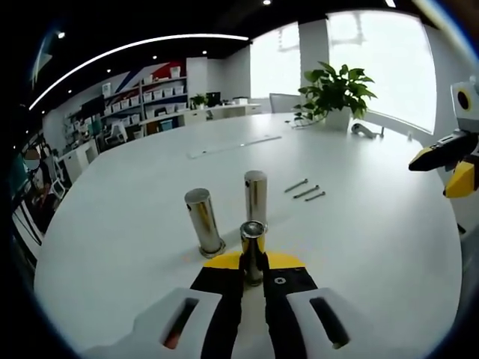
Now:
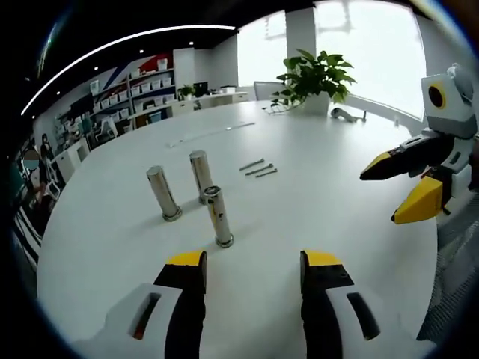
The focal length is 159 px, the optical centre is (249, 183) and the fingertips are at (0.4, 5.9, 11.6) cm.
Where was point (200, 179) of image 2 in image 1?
[253, 207]
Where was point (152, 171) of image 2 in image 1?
[194, 199]
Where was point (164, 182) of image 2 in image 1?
[210, 214]
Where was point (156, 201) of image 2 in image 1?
[192, 230]
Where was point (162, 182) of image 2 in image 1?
[209, 215]
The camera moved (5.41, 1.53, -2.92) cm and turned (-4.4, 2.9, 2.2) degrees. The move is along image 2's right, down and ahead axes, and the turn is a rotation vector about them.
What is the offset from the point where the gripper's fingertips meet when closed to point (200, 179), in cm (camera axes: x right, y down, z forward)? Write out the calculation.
Same point in image 1: (253, 207)
Lens distortion: small
Corrected for the turn = (253, 207) rotated by (4.4, -2.9, -2.2) degrees = (246, 195)
Disparity in x = 246 − 200 = 46 px
Pixels from centre = 246 − 249 = -3 px
Depth = (focal length × move right − pixels from centre × move ahead) / disparity = (159 × 5.41 − (-3) × (-2.92)) / 46 = (860.19 − 8.76) / 46 = 851.43 / 46 = 18.5 cm
Right of the camera ≈ -5.9 cm
Down from the camera ≈ -0.4 cm
From the fingertips = (right, down, depth) − fingertips = (-5.9, -0.4, 18.5) − (0.4, 5.9, 11.6) = (-6.3, -6.3, 6.9) cm
Would the fingertips close on that exact spot? no
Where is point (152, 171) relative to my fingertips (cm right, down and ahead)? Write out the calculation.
Same point in image 1: (194, 199)
Lens distortion: too large to triangulate
Depth by eye ≈ 14.2 cm
Right of the camera ≈ -10.1 cm
Down from the camera ≈ -1.2 cm
From the fingertips = (right, down, depth) − fingertips = (-10.1, -1.2, 14.2) − (0.4, 5.9, 11.6) = (-10.5, -7.1, 2.6) cm
Would the fingertips close on that exact spot? no
